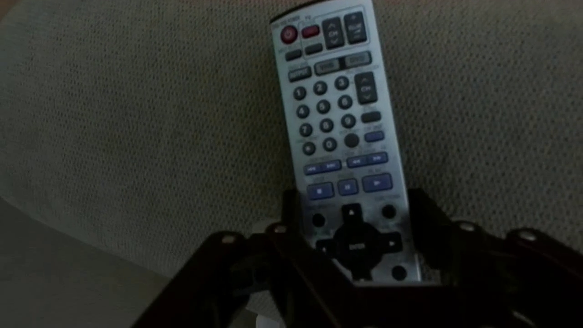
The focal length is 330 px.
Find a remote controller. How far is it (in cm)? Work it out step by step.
Position in the image: (355, 226)
Endpoints: (291, 153), (396, 136)
Size in the image = √((396 - 291)² + (153 - 136)²) = 106 px
Actual size ≈ 4.9 cm
Depth = focal length × actual size / size in the image = 330 × 4.9 / 106 = 15.3 cm
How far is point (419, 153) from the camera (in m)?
0.17
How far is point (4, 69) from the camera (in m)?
0.24
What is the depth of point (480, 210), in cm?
16.1
